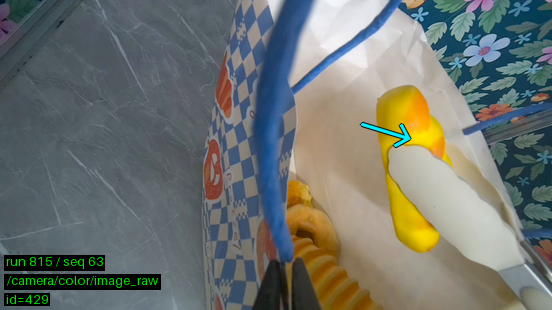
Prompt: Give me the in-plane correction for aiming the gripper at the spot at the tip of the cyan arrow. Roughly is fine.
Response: Right 8cm, then up 3cm

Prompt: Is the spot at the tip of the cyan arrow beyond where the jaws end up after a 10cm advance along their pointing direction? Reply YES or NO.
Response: NO

